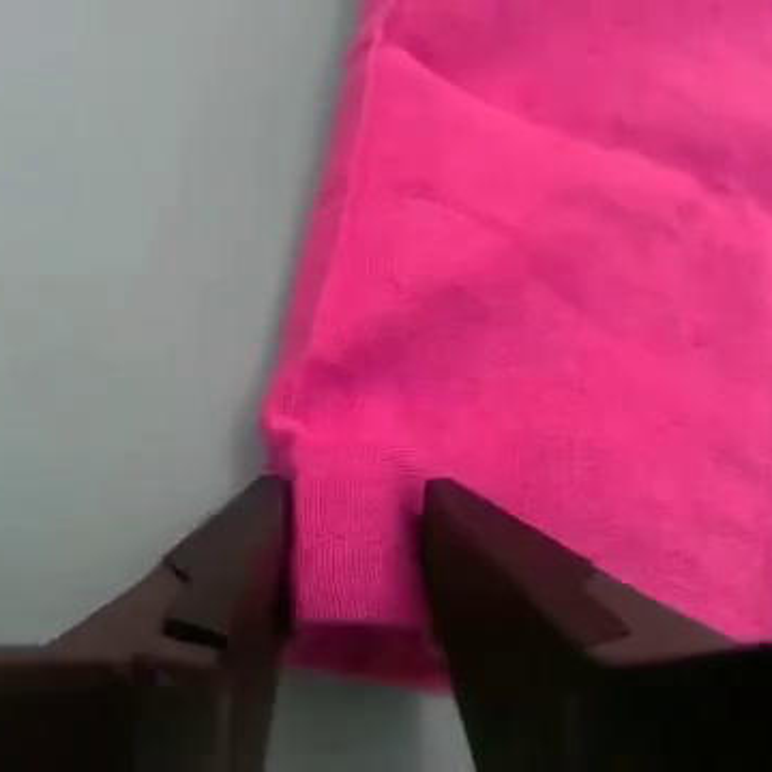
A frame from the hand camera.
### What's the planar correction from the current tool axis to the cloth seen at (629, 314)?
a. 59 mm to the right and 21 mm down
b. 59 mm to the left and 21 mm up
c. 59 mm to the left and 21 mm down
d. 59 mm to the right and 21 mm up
d.

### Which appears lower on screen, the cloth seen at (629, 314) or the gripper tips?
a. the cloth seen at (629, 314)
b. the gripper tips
b.

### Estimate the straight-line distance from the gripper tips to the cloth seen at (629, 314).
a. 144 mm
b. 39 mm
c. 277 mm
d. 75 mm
d.

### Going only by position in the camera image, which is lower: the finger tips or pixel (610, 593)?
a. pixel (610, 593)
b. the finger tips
a.

